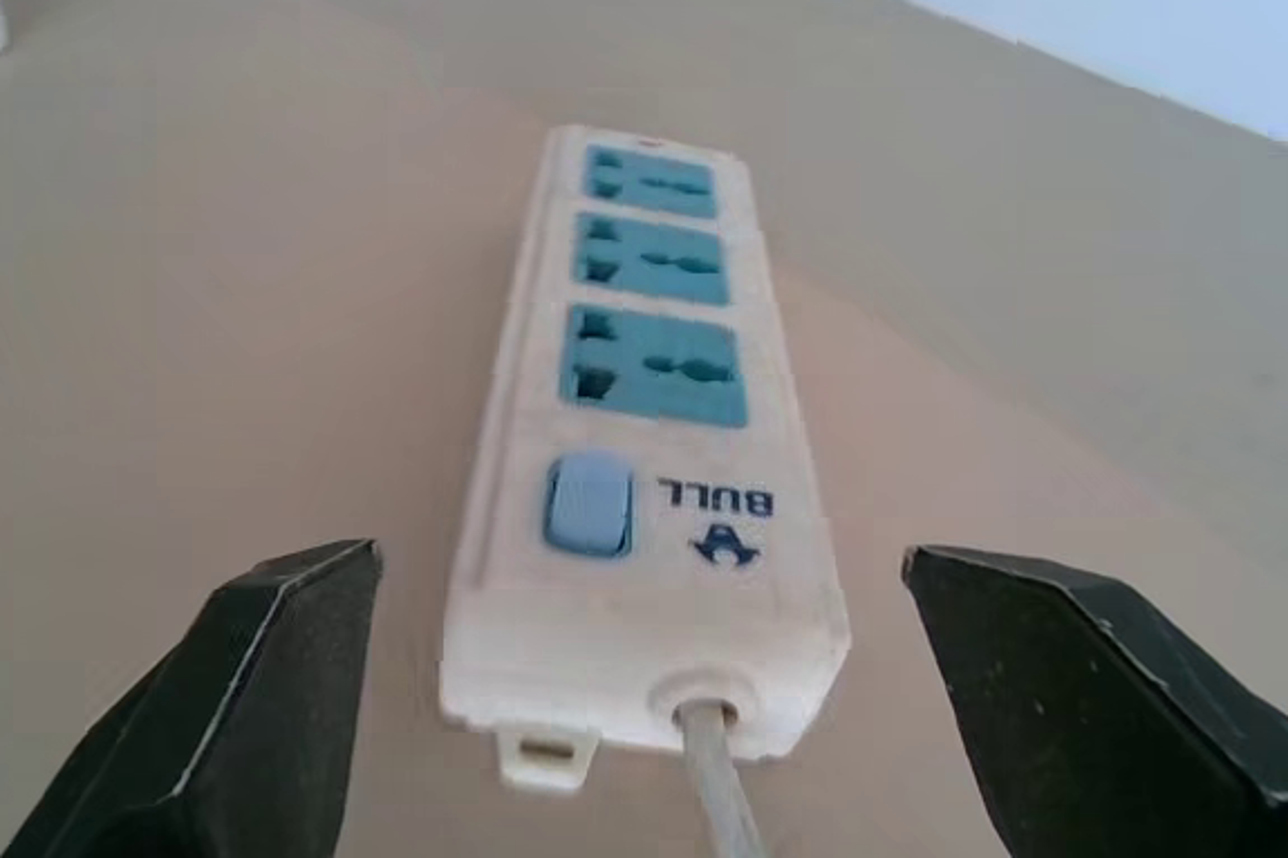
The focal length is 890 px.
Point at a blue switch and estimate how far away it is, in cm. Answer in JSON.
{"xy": [590, 482], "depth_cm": 13.4}
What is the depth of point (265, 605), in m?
0.074
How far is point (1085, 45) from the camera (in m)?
0.460
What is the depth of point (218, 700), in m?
0.064
